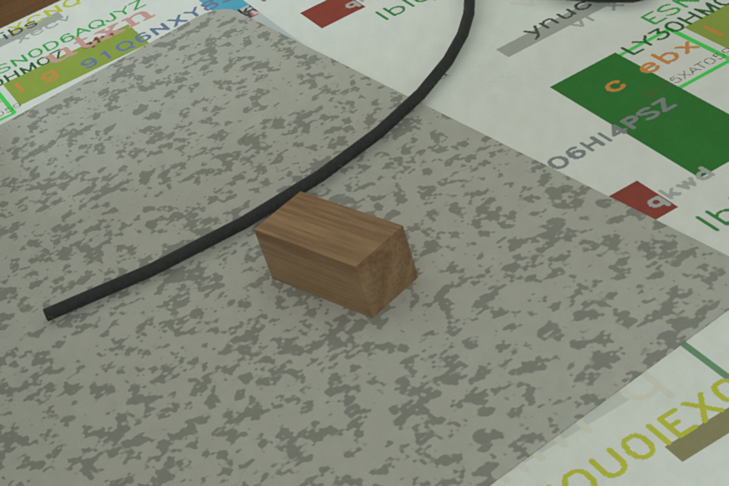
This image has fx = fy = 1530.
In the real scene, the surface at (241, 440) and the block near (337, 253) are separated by 7 centimeters, point to point.
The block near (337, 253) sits 53 centimeters from the camera.
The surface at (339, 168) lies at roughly 61 centimeters from the camera.
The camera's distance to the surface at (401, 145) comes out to 62 centimeters.
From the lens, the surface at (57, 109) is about 72 centimeters away.
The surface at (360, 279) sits 52 centimeters from the camera.
